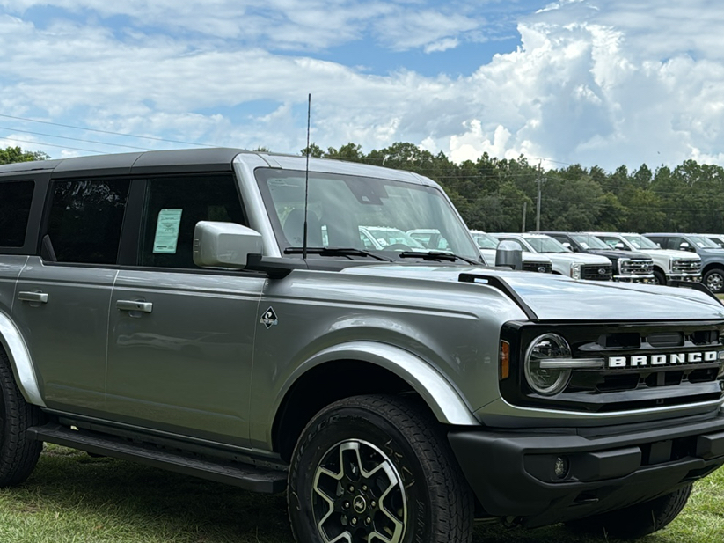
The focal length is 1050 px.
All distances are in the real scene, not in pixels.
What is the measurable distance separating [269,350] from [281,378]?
148 mm

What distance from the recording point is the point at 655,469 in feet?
13.2

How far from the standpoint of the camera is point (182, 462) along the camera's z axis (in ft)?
16.1

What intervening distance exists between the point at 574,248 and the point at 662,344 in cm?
2672

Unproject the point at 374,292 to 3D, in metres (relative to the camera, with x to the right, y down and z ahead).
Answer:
(0.05, 0.09, 4.36)

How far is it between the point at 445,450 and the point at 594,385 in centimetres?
62

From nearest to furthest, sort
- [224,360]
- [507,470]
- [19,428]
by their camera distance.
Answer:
[507,470]
[224,360]
[19,428]

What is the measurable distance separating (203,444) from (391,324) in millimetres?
1338

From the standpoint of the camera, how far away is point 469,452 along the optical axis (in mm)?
3863

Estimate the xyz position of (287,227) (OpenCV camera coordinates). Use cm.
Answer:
(-35, -21, 498)

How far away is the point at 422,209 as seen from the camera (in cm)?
564

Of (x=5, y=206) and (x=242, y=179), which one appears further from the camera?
(x=5, y=206)

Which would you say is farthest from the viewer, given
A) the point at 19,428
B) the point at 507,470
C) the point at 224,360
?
the point at 19,428

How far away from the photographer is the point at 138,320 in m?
5.24

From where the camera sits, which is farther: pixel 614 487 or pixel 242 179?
pixel 242 179

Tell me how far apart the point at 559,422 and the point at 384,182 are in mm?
2022

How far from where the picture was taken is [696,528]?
533 centimetres

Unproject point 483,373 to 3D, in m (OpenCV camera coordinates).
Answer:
(0.45, 0.38, 3.90)

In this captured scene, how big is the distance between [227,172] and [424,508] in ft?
6.62

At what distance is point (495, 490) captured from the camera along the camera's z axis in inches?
151

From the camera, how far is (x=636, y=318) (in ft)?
13.6

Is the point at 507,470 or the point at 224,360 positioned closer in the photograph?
the point at 507,470

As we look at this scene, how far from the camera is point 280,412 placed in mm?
4606
